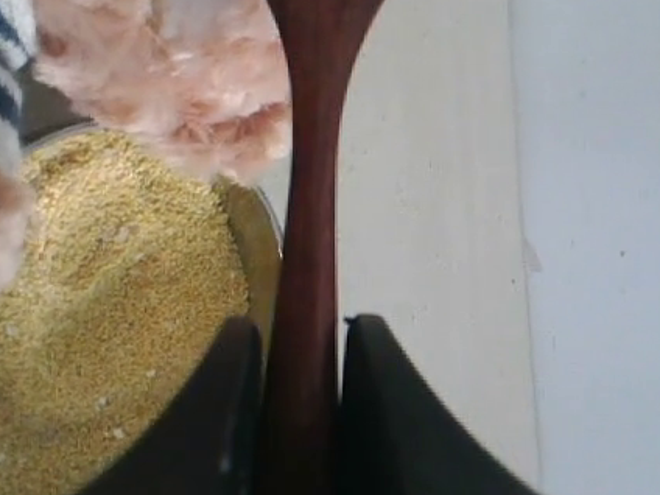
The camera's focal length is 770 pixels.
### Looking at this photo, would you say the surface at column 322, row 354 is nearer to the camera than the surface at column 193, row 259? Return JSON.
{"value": true}

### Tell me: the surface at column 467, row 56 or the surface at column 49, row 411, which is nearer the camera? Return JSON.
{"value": "surface at column 49, row 411"}

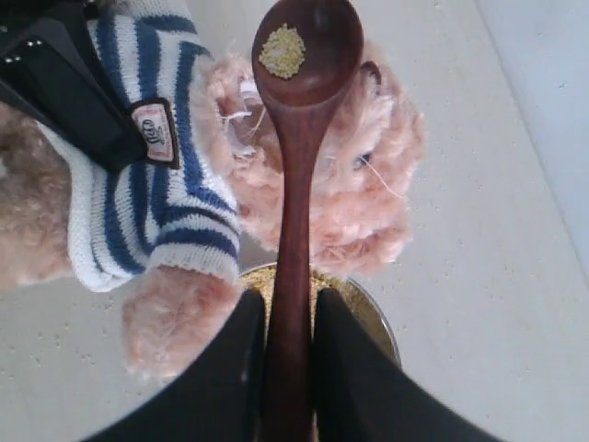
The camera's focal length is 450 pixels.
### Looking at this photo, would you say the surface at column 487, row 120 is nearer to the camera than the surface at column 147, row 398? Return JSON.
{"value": false}

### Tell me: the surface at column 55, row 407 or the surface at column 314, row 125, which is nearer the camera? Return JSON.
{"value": "surface at column 314, row 125"}

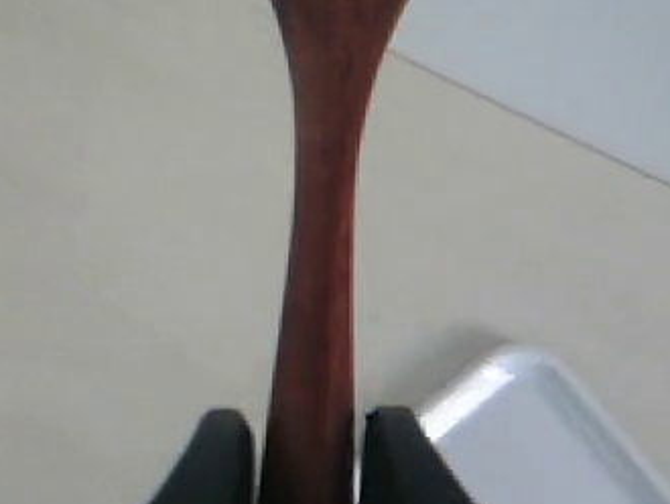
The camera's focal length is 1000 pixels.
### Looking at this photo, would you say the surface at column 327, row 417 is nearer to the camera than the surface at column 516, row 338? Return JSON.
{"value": true}

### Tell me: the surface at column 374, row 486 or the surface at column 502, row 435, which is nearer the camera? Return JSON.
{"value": "surface at column 374, row 486"}

